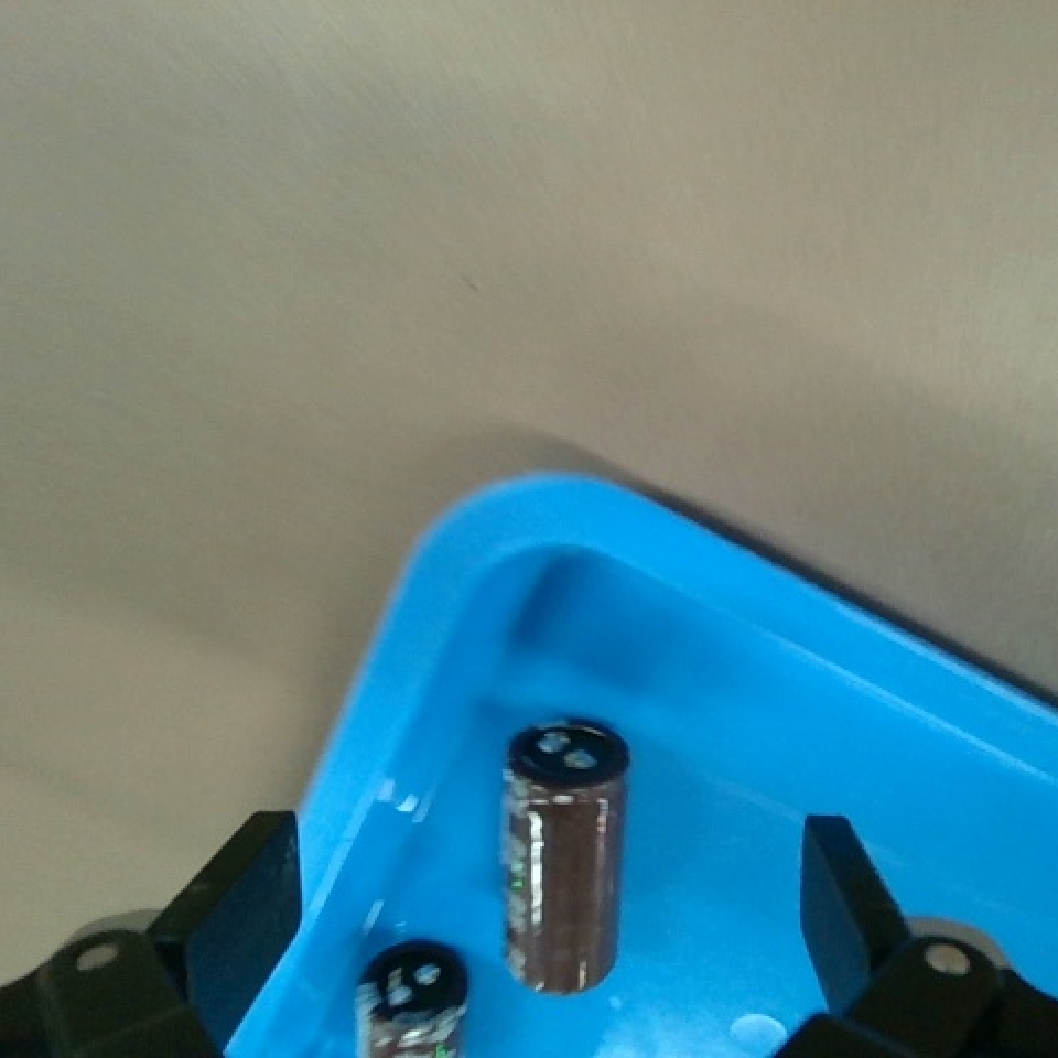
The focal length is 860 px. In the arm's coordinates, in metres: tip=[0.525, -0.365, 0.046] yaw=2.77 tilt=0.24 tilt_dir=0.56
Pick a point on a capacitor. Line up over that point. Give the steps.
Capacitor: at (565, 772)
Where the gripper would land: (580, 768)
Offset right in the image: about -0.003 m
Offset up in the image: about -0.001 m
Image right, in the arm's axes = (cos(yaw), sin(yaw)) = (cos(2.77), sin(2.77)) = (-0.932, 0.363)
Image up, in the arm's axes = (-sin(yaw), cos(yaw)) = (-0.363, -0.932)
Move = offset right * image right + offset up * image up = -0.003 * (-0.932, 0.363) + (-0.001) * (-0.363, -0.932) = (0.003, 0.000) m
Target = tip + move = (0.525, -0.365) + (0.003, 0.000) = (0.528, -0.365) m
Distance to move = sqrt(0.003^2 + 0.000^2) = 0.003 m
Lined up already (within 0.02 m)? 0.003 < 0.02, so yes
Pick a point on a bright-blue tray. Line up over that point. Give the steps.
Bright-blue tray: at (770, 704)
Where the gripper would land: (580, 768)
Offset right in the image: about 0.044 m
Offset up in the image: about 0.009 m
Image right, in the arm's axes = (cos(yaw), sin(yaw)) = (cos(2.77), sin(2.77)) = (-0.932, 0.363)
Image up, in the arm's axes = (-sin(yaw), cos(yaw)) = (-0.363, -0.932)
Move = offset right * image right + offset up * image up = 0.044 * (-0.932, 0.363) + 0.009 * (-0.363, -0.932) = (-0.044, 0.008) m
Target = tip + move = (0.525, -0.365) + (-0.044, 0.008) = (0.481, -0.357) m
Distance to move = sqrt((-0.044)^2 + 0.008^2) = 0.045 m
Lined up already (within 0.02 m)? 0.045 >= 0.02, so no
